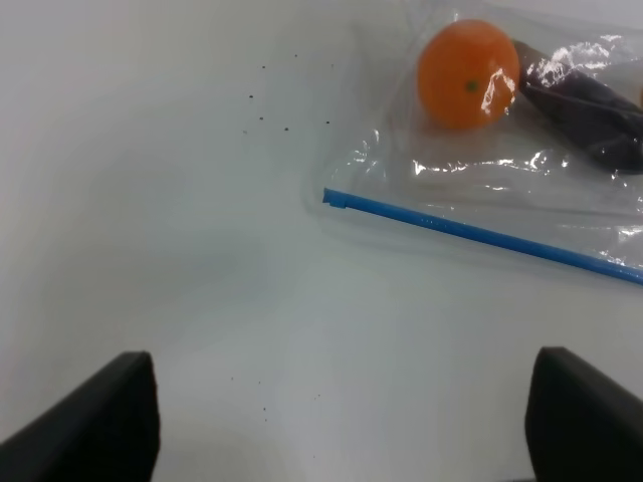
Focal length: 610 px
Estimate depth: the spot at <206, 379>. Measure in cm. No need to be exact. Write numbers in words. Thirty-six centimetres.
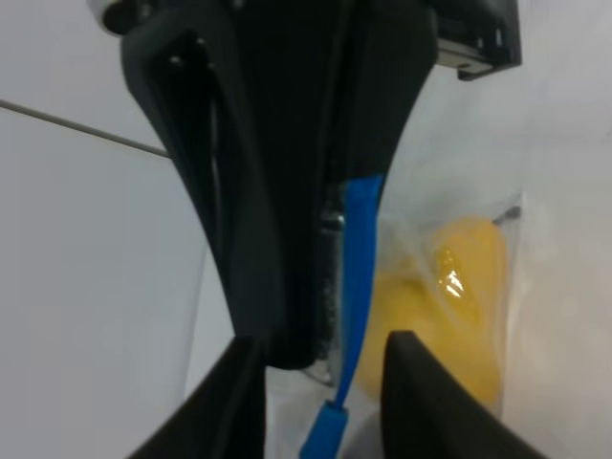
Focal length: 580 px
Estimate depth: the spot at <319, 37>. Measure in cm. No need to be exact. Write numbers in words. Ten centimetres.
